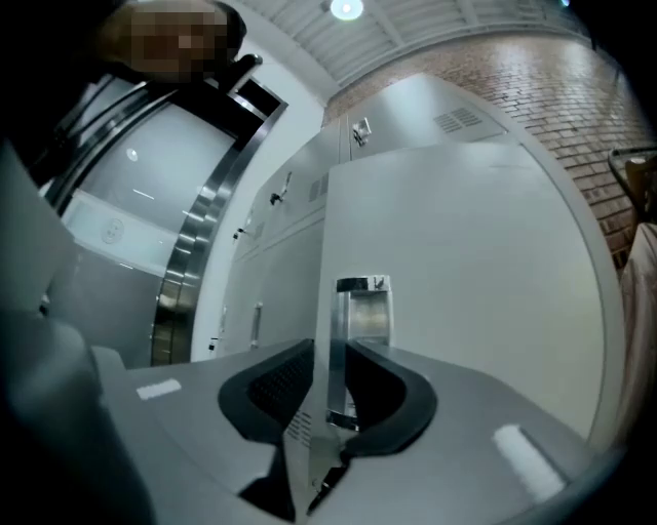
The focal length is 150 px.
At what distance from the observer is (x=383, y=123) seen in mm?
261

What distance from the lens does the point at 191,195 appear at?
679mm

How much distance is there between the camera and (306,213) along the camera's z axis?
325 millimetres

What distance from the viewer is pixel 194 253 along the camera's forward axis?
0.511 meters

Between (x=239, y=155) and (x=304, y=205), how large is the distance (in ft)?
2.652

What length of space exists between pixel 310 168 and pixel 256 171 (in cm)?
66.4

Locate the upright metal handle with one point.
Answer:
(362, 307)

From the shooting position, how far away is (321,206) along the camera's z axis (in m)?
0.294

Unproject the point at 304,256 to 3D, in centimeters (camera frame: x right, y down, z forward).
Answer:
(-4.7, -0.9, 27.9)

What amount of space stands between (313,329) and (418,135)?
349 millimetres

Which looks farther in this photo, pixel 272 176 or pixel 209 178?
pixel 209 178

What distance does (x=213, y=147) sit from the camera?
794mm

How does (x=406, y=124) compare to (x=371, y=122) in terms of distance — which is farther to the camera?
(x=371, y=122)

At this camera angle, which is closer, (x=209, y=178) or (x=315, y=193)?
(x=315, y=193)

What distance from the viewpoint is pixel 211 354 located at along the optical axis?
18.56 inches

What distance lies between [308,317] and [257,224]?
1.497 ft

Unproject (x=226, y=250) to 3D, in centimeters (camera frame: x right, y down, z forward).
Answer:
(-47.0, -5.0, 62.6)

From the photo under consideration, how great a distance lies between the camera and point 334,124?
43.0 centimetres
